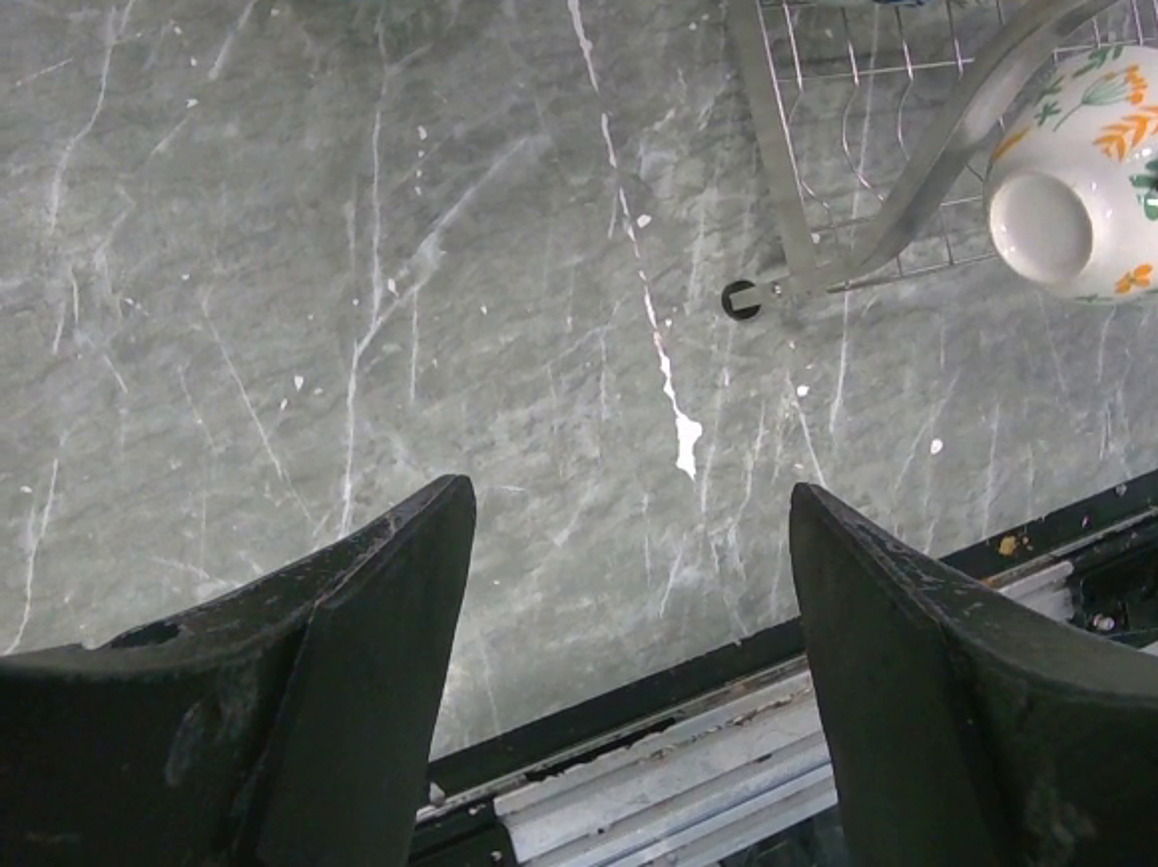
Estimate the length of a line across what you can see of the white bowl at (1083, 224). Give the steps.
Physical size ≈ 10.7 cm
Edges: (1112, 46), (1120, 301)
Size in the image = sqrt((1120 - 1112)^2 + (301 - 46)^2) = 255 px
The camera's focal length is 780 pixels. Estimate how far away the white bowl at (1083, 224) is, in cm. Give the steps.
Depth = focal length * physical size / size in the image = 780 * 10.7 / 255 = 32.7 cm
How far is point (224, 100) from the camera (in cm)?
38.0
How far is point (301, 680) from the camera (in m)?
0.077
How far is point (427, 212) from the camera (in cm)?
41.1
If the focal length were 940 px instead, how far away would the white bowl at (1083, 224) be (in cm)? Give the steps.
Depth = focal length * physical size / size in the image = 940 * 10.7 / 255 = 39.4 cm
